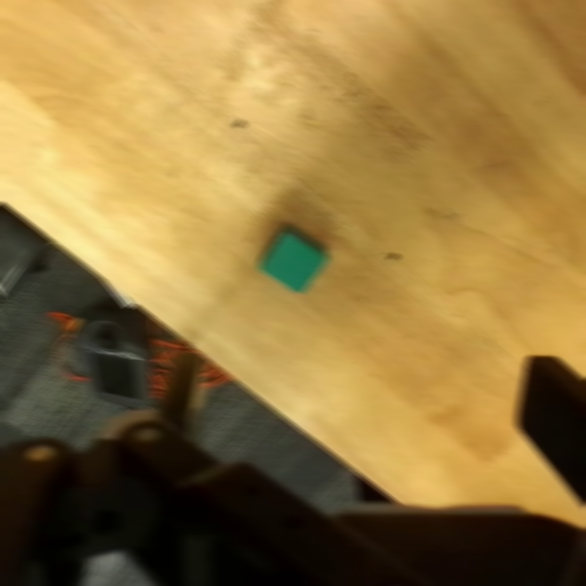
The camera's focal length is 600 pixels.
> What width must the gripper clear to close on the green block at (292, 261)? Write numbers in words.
four centimetres
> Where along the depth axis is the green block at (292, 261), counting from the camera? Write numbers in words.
forty centimetres
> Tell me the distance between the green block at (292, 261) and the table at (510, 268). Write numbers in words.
fifteen centimetres
